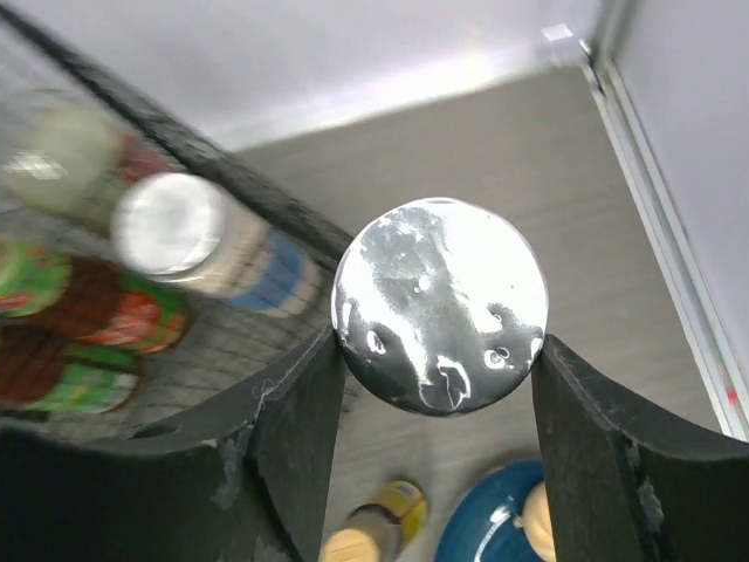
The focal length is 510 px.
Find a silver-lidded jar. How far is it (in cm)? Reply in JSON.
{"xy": [193, 240], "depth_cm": 26.1}
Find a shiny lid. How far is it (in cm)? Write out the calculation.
Location: (169, 217)
Edges: (162, 274), (175, 174)
Apparent span = sqrt((175 - 162)^2 + (274 - 174)^2) = 101 px
True span ≈ 5.5 cm
Distance from the camera = focal length * true span / apparent span = 510 * 5.5 / 101 = 27.8 cm
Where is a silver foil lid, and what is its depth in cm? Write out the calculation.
Location: (438, 305)
Edges: (402, 205), (477, 407)
Apparent span = sqrt((477 - 402)^2 + (407 - 205)^2) = 215 px
True span ≈ 5.5 cm
Distance from the camera = focal length * true span / apparent span = 510 * 5.5 / 215 = 13.0 cm
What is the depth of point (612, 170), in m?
0.455
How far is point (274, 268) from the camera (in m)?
0.327
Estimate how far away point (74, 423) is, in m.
0.424
